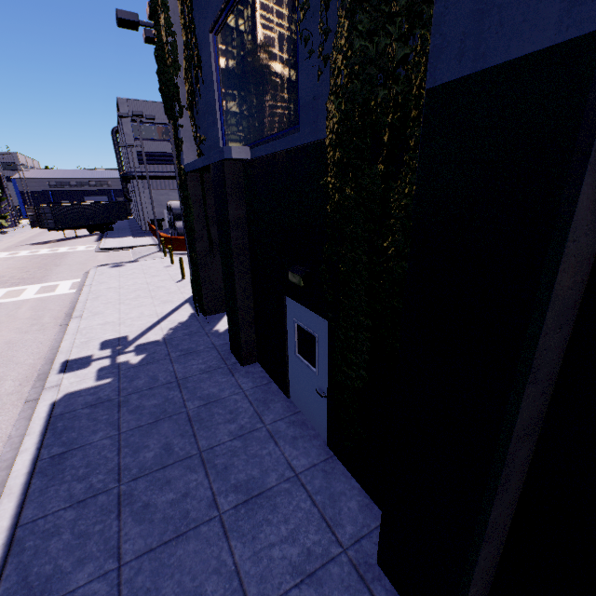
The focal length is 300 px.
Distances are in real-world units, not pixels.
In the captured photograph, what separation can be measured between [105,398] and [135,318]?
4832mm

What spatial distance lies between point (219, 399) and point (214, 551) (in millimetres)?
3041

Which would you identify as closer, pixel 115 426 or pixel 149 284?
pixel 115 426

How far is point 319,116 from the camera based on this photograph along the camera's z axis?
12.5ft

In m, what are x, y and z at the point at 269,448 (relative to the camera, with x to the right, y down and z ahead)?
(-0.51, 2.69, 5.33)

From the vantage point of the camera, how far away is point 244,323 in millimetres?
7512

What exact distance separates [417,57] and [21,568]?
22.9ft

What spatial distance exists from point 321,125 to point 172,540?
577 cm

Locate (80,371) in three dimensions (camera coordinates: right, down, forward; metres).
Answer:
(-5.71, 1.92, 7.82)

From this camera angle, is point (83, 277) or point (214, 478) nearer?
point (214, 478)

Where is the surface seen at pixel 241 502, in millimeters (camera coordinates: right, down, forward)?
(-833, 3022, 4406)

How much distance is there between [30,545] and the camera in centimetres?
393

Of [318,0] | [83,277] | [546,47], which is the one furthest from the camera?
[83,277]

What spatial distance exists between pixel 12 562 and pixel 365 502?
4634mm

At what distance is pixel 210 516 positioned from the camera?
4.23 m

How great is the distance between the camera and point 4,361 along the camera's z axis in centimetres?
887

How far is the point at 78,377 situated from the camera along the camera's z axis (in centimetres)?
754

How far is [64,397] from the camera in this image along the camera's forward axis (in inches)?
268

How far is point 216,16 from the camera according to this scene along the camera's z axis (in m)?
6.14

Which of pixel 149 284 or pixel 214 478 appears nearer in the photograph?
pixel 214 478

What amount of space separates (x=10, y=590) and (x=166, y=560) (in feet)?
5.66

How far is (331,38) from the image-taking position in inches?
133

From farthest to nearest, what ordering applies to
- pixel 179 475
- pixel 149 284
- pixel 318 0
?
pixel 149 284 > pixel 179 475 > pixel 318 0
